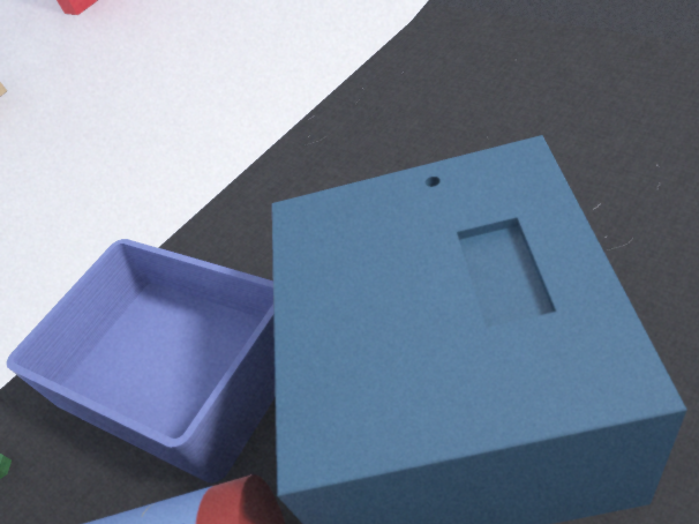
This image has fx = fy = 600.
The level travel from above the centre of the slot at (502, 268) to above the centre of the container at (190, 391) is 0.17 metres.
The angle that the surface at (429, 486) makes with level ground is 90 deg.
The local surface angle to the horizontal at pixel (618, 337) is 0 deg.
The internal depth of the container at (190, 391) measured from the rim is 0.04 metres.
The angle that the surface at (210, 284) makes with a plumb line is 0 deg.
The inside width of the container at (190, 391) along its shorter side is 0.08 metres.
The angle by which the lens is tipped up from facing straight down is 44 deg.
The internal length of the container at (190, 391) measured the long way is 0.11 metres.
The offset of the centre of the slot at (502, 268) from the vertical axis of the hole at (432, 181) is 0.06 metres.
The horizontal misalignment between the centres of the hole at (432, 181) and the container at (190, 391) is 0.15 metres.
